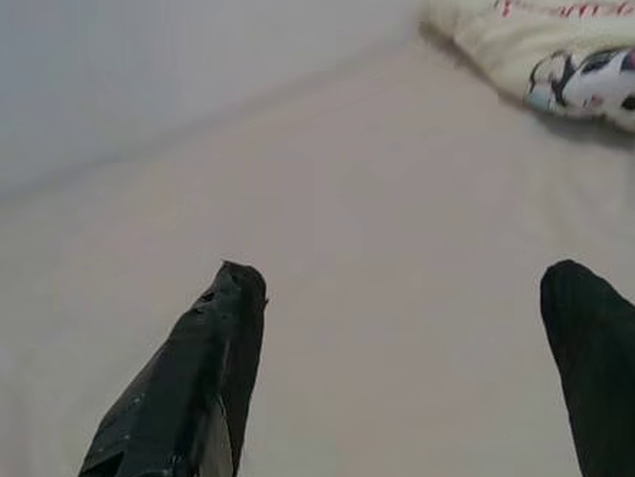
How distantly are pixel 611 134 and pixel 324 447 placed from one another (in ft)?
1.302

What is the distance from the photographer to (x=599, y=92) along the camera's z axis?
19.74 inches

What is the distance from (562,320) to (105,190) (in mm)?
754

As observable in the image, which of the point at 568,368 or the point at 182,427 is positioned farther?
the point at 568,368

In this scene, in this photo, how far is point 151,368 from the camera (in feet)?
0.249

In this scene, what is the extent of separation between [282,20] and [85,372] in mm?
549

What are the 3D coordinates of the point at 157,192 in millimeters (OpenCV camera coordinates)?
(-198, -57, 737)

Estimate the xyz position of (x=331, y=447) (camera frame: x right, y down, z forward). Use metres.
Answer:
(0.009, 0.129, 0.363)

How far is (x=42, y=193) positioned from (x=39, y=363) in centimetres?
38.7

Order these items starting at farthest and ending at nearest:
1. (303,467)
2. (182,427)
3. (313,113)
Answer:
(313,113) > (303,467) > (182,427)

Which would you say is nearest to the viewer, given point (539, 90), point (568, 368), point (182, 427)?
point (182, 427)

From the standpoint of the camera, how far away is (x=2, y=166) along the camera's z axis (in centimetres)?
85.1

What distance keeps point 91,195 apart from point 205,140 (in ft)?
0.541

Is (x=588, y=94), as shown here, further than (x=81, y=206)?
No

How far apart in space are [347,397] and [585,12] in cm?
51.7

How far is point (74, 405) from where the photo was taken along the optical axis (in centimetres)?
46.4

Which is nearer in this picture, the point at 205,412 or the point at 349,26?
the point at 205,412

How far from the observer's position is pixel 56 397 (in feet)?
1.569

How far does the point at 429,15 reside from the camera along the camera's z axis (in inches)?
31.07

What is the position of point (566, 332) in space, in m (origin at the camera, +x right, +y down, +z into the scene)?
(0.041, 0.016, 0.096)

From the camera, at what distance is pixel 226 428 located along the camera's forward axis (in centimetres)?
7.7

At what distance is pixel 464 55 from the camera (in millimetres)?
761

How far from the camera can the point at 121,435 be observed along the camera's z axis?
2.64 inches
